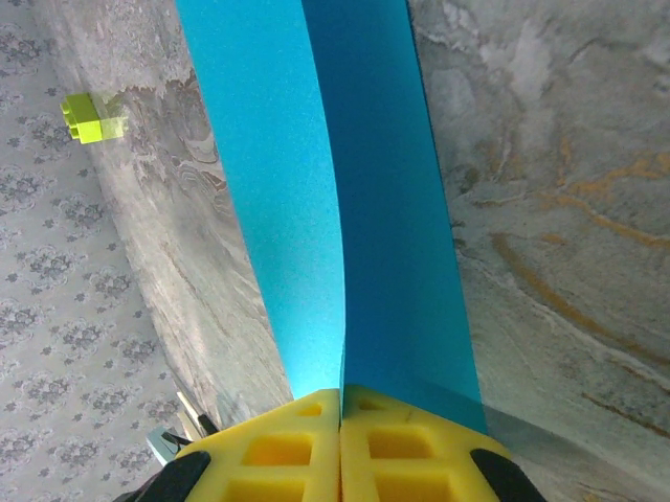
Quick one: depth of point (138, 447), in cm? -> It's about 67.7cm away.
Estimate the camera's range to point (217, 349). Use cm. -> Estimated at 29.9cm.
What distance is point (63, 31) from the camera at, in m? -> It's roughly 0.372m from the lens.
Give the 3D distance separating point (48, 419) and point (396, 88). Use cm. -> roughly 74.4cm
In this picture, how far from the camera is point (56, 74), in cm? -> Close to 55.5cm.
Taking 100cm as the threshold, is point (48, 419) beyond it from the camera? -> No.
